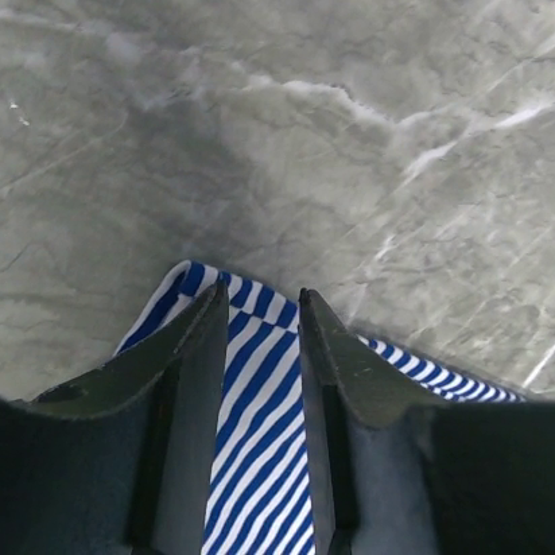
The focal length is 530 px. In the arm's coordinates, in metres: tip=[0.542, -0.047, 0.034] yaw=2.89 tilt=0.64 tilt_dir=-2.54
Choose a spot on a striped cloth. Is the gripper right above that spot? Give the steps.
Striped cloth: at (256, 515)
Where the gripper would land: (240, 272)
Gap right in the picture ≈ 0.004 m
Gap up in the picture ≈ -0.112 m
Picture right, in the arm's axes = (cos(yaw), sin(yaw)) = (cos(2.89), sin(2.89)) = (-0.969, 0.249)
Picture up, in the arm's axes = (-sin(yaw), cos(yaw)) = (-0.249, -0.969)
Move = gap right * picture right + gap up * picture up = 0.004 * (-0.969, 0.249) + (-0.112) * (-0.249, -0.969) = (0.024, 0.110) m
Target = tip + move = (0.542, -0.047) + (0.024, 0.110) = (0.566, 0.063) m
Distance to move = sqrt(0.024^2 + 0.110^2) = 0.113 m
Lined up (within 0.02 m)? 0.113 >= 0.02, so no
